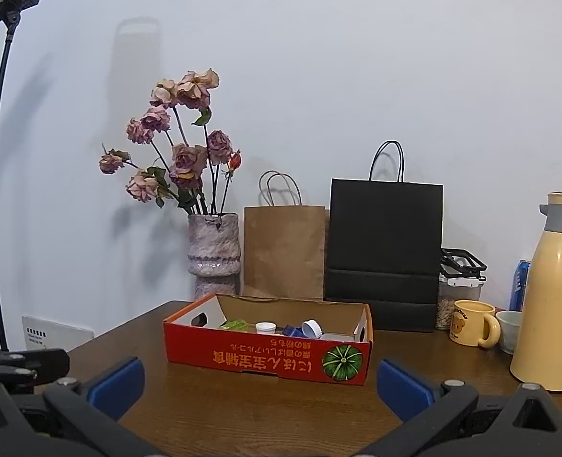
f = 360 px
1. The spot at (143, 294) is how far from the camera? Report lengths in cm.
101.3
2. Camera distance of the spot at (483, 212)? Report lengths in cm.
80.5
3. Estimate the camera's range to the spot at (319, 391). Report lengths in cm.
46.6
4. what depth is the spot at (190, 85) at
Report lengths in cm.
61.3
5. How far away does the spot at (298, 54) sit from the point where this was shot? Report lengths in cm.
88.3
6. does the spot at (469, 238) sit closer to the lens than the spot at (434, 423) does
Reply YES or NO.
NO.
7. Between the spot at (483, 212) and the spot at (298, 54), what's the distance? Report lengths in cm.
62.8
